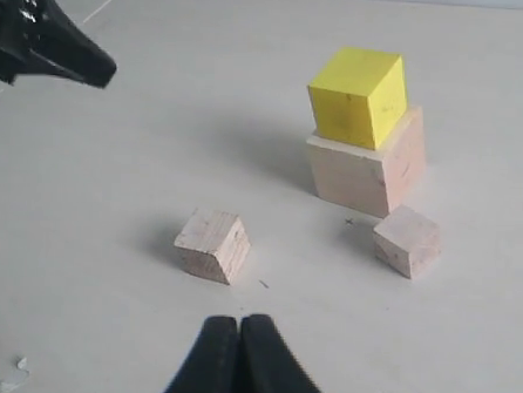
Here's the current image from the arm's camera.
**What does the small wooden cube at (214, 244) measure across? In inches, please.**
2.7 inches

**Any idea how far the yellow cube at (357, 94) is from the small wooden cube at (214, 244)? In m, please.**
0.185 meters

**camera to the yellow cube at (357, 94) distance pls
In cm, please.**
48.0 centimeters

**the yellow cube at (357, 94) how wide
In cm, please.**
9.1 centimeters

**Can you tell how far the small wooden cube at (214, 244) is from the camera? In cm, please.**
53.6 centimeters

